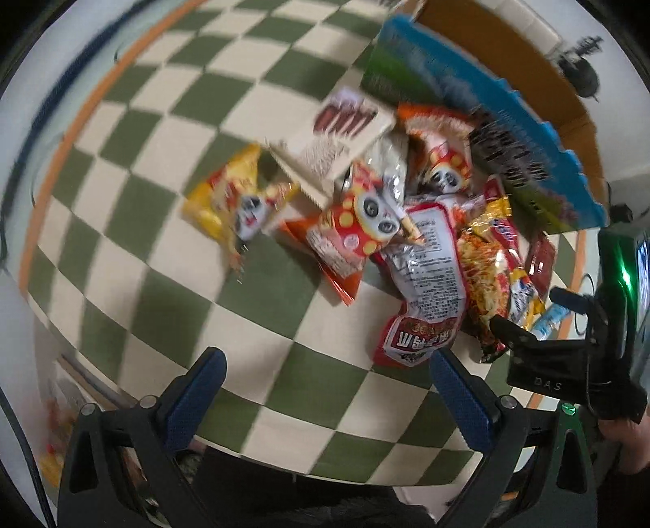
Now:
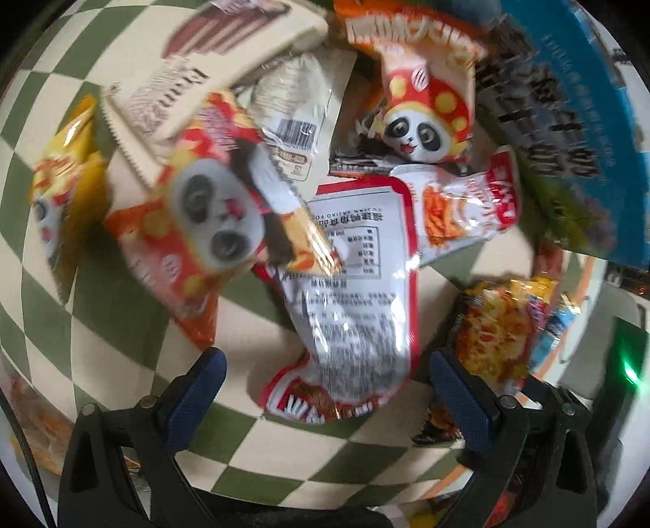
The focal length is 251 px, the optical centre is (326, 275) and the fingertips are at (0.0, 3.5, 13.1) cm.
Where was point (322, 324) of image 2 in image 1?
[417, 277]
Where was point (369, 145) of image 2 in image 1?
[422, 187]
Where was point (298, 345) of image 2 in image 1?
[397, 303]
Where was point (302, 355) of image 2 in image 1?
[399, 309]
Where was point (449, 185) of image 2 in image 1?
[464, 204]
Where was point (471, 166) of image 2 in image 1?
[474, 191]
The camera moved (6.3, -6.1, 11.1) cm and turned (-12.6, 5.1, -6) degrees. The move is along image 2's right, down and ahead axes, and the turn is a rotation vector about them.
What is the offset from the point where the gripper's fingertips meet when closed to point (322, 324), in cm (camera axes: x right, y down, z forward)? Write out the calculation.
Same point in image 1: (417, 277)
Lens distortion: small
Without the rotation = (417, 277) rotated by (12.6, -5.1, 6) degrees = (396, 230)
Shift in y = 230 - 324 = -94 px
Pixels from centre = 230 - 275 = -45 px
Depth = (focal length * move down - pixels from centre * move ahead) / shift = (251 * (-6.1) - (-45) * 11.1) / (-94) = (-1531.1 - (-499.5)) / (-94) = -1031.6 / (-94) = 11.0 cm
Right of the camera = (x - centre x) * depth / focal length = (322 - 326) * 11.0 / 251 = -0.2 cm
Down from the camera = (y - centre y) * depth / focal length = (324 - 275) * 11.0 / 251 = 2.1 cm
From the fingertips = (right, down, depth) - fingertips = (-0.2, 2.1, 11.0) - (0.0, 3.5, 13.1) = (-0.2, -1.4, -2.1) cm
Would closing now pinch that exact spot? maybe
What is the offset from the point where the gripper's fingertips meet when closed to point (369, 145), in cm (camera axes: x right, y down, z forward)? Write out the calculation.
Same point in image 1: (422, 187)
Lens distortion: too large to triangulate
Estimated depth: about 11.1 cm
Right of the camera: about 2.1 cm
Down from the camera: about -6.4 cm
From the fingertips = (right, down, depth) - fingertips = (2.1, -6.4, 11.1) - (0.0, 3.5, 13.1) = (2.1, -9.9, -2.0) cm
Would closing now pinch that exact spot? no
